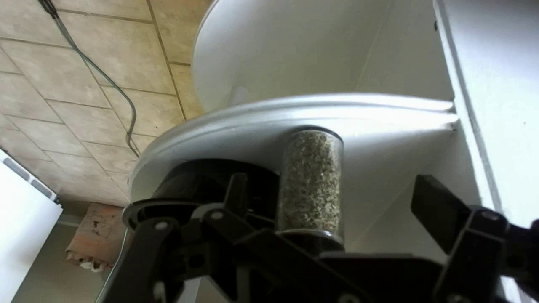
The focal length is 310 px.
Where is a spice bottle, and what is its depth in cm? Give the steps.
Location: (311, 181)
Opposite edges: (278, 192), (340, 192)
Span in pixels = 340 - 278 = 62 px
Physical span ≈ 3.9 cm
Distance from the camera = focal length * physical span / span in pixels = 310 * 3.9 / 62 = 19.5 cm
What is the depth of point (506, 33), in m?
0.25
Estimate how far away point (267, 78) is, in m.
0.55
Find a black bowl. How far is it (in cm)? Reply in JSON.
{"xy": [198, 181], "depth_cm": 23.8}
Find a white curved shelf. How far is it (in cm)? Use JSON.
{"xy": [391, 111], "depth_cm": 19.9}
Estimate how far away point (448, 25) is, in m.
0.25
